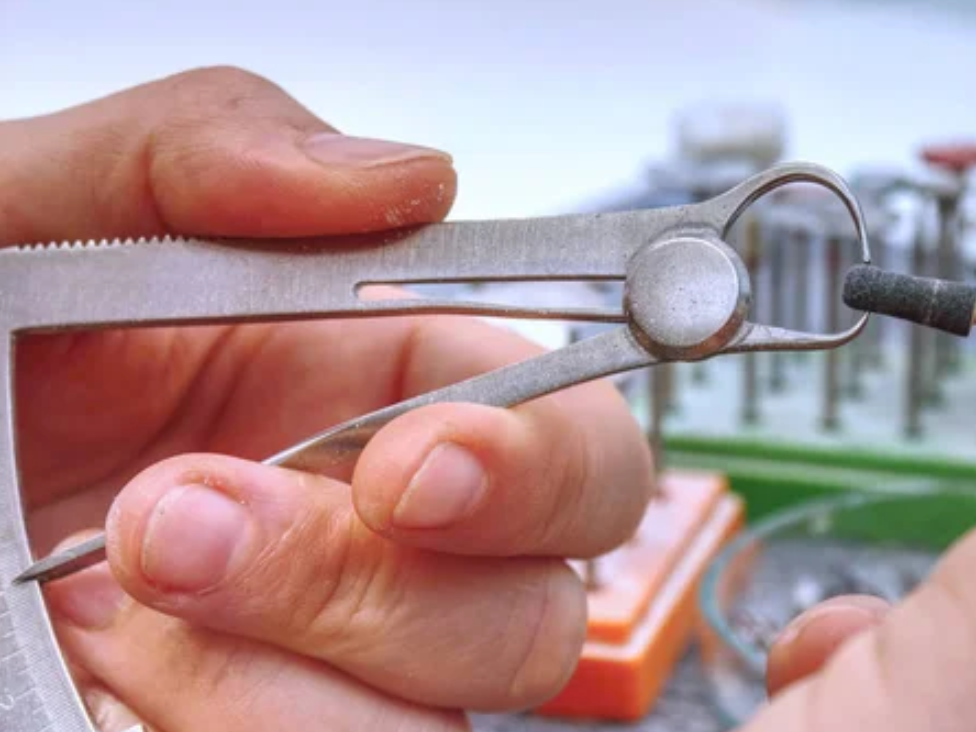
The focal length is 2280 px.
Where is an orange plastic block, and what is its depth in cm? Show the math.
Location: (649, 601)
Edge pixels: (590, 717), (713, 473)
Size in pixels = √((713 - 590)² + (717 - 473)²) = 273 px
Physical size ≈ 4.0 cm
Depth = focal length × physical size / size in pixels = 2280 × 4.0 / 273 = 33.4 cm
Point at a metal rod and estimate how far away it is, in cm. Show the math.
Location: (829, 326)
Edge pixels: (832, 429), (834, 236)
Size in pixels = √((834 - 832)² + (429 - 236)²) = 193 px
Physical size ≈ 3.4 cm
Depth = focal length × physical size / size in pixels = 2280 × 3.4 / 193 = 40.2 cm
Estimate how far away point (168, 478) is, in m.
0.232
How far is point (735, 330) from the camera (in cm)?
21.7
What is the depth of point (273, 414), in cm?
27.8
